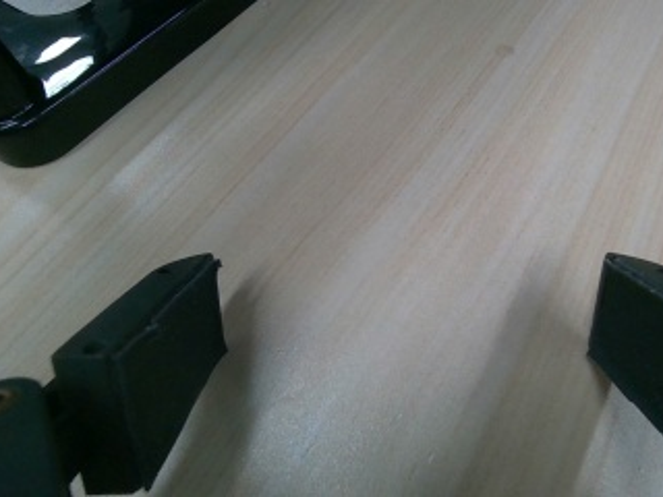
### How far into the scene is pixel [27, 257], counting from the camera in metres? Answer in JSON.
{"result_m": 0.117}

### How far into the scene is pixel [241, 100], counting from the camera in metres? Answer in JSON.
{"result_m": 0.139}

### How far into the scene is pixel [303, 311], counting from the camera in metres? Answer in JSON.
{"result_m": 0.106}

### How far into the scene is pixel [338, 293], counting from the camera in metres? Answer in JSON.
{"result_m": 0.108}

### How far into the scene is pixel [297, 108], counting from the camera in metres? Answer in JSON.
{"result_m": 0.137}

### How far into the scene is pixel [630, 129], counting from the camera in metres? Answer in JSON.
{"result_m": 0.126}

